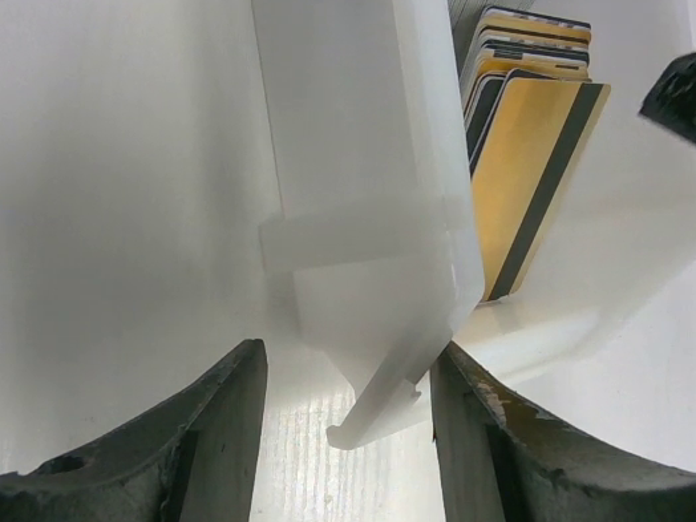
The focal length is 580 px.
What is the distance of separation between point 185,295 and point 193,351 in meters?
0.016

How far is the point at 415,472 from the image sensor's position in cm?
20.3

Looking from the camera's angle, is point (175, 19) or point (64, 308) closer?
point (64, 308)

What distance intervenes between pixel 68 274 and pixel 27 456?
45 mm

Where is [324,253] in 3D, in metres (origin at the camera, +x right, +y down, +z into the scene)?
(-0.006, -0.002, 0.157)

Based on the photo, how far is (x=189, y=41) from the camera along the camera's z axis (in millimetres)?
169

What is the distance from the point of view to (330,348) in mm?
165

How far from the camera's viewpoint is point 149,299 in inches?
6.13

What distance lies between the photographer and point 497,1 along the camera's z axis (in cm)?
17.4

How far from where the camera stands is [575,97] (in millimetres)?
180

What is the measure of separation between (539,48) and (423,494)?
0.154m

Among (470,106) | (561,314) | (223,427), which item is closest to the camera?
(223,427)

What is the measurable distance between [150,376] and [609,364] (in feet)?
0.728

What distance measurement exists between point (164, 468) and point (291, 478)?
0.366 ft

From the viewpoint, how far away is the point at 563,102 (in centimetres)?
17.8

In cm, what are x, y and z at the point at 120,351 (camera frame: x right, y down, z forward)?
(-6.0, 2.4, 15.0)

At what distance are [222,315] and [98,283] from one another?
0.035 m

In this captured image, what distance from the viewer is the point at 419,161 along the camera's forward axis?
0.114 m

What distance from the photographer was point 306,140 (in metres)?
0.158

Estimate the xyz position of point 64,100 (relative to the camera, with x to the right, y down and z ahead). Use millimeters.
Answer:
(-73, -41, 148)

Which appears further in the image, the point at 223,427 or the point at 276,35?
the point at 276,35

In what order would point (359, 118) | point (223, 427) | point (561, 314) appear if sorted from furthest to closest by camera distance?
point (561, 314) > point (359, 118) > point (223, 427)

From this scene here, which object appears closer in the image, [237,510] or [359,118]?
[237,510]
